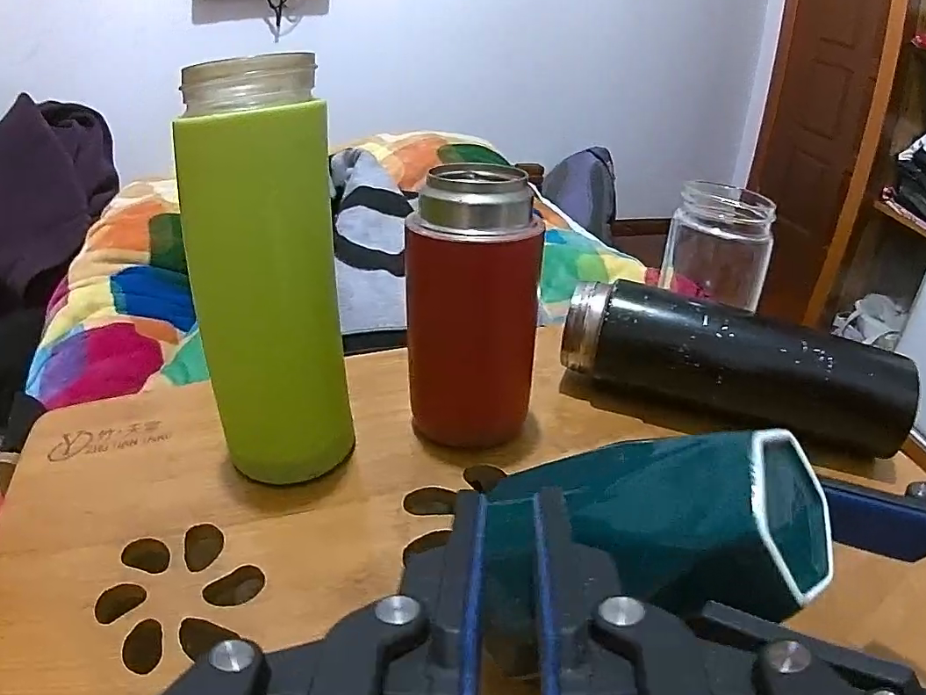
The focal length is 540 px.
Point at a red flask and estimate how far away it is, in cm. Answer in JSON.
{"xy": [476, 232], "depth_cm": 21.0}
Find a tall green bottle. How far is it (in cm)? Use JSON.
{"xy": [251, 133], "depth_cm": 15.6}
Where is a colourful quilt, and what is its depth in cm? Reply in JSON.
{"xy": [119, 323], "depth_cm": 47.9}
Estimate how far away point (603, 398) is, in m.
0.312
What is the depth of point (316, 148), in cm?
18.0
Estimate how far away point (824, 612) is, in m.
0.188
